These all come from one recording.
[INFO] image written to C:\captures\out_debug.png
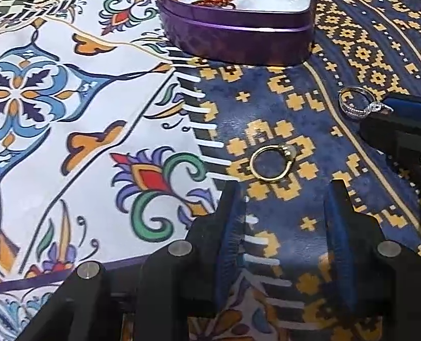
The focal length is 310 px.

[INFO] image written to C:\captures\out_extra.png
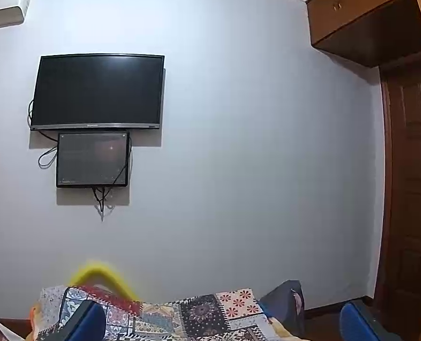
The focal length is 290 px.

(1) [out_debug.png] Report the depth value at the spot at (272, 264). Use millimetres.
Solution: 119mm.
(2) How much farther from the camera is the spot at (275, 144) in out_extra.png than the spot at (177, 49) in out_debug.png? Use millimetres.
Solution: 1649mm.
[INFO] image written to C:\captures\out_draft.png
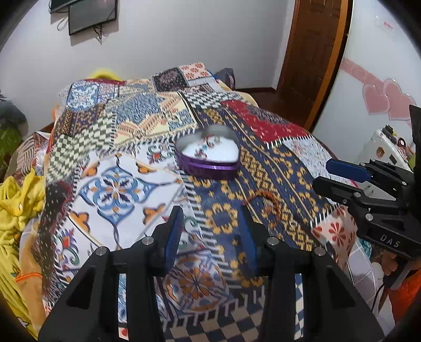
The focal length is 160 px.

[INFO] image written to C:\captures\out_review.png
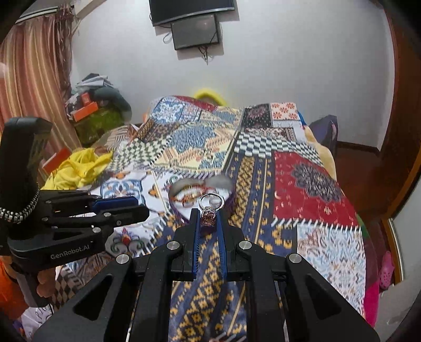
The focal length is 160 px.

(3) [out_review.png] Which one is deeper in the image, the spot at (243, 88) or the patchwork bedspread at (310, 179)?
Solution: The spot at (243, 88).
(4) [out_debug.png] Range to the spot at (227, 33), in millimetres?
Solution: 150mm.
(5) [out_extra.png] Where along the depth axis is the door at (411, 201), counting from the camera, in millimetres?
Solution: 1735mm.
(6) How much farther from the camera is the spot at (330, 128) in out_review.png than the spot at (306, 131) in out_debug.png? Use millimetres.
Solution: 858mm.
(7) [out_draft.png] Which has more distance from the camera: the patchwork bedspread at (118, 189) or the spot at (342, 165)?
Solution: The patchwork bedspread at (118, 189).
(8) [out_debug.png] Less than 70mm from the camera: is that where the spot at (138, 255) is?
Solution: No.
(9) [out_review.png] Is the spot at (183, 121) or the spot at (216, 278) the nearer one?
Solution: The spot at (216, 278).
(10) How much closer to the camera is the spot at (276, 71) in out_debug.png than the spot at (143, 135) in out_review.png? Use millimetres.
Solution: 418mm.
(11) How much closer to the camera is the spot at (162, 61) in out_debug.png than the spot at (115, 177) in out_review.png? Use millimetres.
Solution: 132mm.
